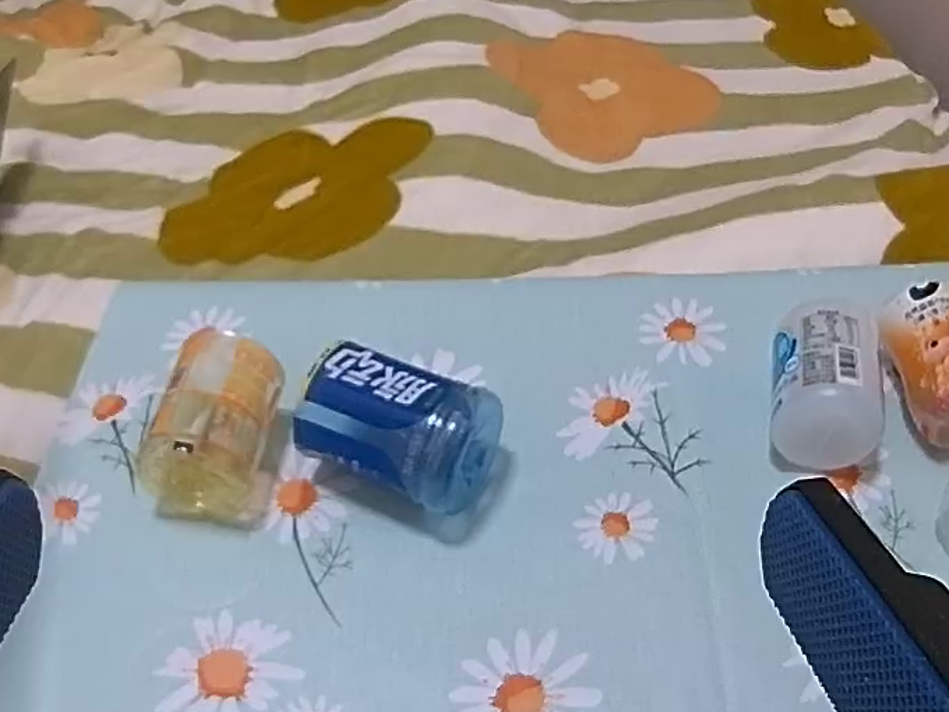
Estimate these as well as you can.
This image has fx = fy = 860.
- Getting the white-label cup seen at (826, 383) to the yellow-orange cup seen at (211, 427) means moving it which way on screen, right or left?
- Left
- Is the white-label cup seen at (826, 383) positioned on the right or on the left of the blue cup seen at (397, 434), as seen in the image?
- Right
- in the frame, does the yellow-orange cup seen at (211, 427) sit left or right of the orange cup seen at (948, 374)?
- Left
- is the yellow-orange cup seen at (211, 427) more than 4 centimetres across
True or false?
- True
